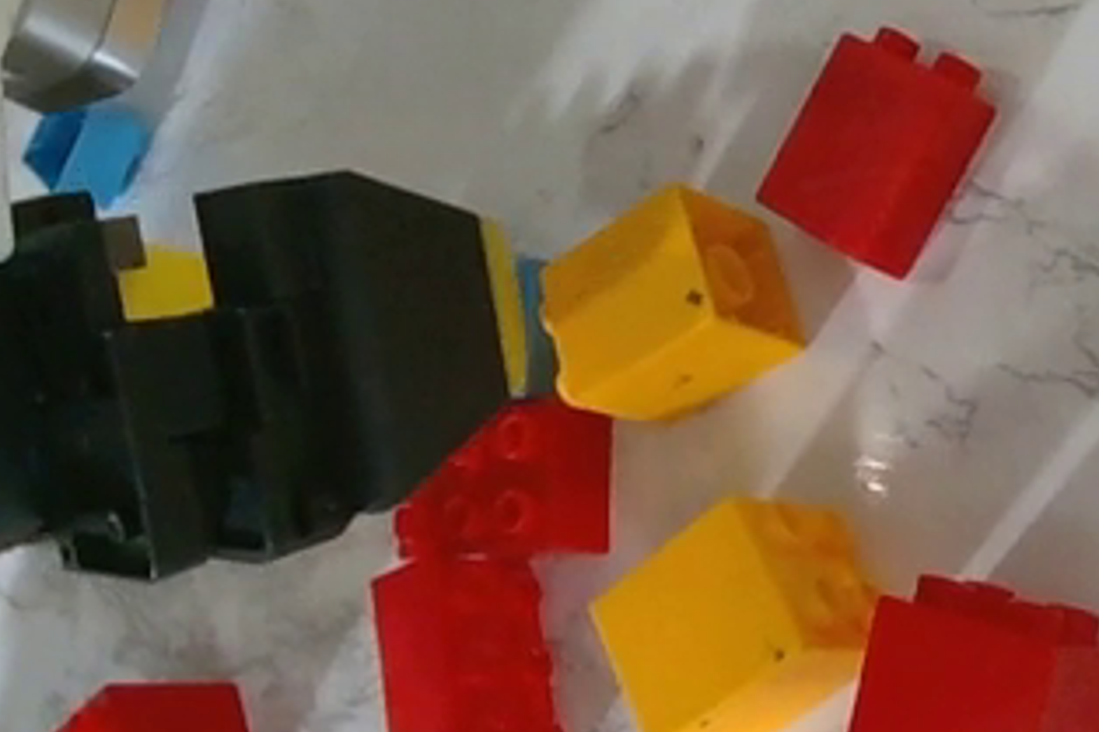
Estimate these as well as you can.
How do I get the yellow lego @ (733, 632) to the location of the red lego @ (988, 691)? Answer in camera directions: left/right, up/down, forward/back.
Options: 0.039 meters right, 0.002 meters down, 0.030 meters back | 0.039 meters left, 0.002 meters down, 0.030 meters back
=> 0.039 meters right, 0.002 meters down, 0.030 meters back
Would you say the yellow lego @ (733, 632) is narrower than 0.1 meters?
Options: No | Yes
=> Yes
